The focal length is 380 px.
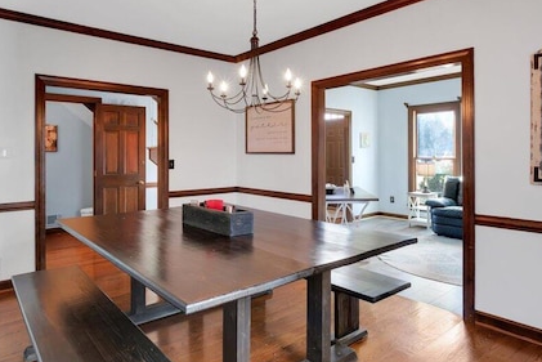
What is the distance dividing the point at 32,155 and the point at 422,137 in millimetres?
6038

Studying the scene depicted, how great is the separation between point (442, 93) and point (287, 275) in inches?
240

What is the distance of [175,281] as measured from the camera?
149 cm

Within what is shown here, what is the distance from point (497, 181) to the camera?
263 centimetres

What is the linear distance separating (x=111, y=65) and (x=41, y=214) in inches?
63.7

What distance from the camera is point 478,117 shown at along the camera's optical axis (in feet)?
8.83

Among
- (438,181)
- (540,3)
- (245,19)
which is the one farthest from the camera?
(438,181)

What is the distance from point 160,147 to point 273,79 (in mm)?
1535

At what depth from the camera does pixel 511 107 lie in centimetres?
253

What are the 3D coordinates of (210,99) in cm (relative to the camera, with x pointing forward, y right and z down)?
(475, -76, -102)

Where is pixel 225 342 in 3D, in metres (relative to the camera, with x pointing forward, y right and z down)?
(1.83, -0.21, 0.74)

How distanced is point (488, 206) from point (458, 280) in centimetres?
129

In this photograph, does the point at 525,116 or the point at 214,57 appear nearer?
the point at 525,116

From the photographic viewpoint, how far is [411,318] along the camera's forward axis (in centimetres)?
292

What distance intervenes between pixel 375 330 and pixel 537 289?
1070mm

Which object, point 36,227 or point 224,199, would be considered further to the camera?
point 224,199

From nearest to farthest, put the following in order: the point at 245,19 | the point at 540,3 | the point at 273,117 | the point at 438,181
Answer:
the point at 540,3 < the point at 245,19 < the point at 273,117 < the point at 438,181

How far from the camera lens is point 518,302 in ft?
8.47

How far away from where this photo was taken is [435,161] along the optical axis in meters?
6.79

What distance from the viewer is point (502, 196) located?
8.59 ft

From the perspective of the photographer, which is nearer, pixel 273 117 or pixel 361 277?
pixel 361 277

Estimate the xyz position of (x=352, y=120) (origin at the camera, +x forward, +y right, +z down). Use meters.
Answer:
(6.99, 1.50, -1.13)

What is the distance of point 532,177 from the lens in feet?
8.09
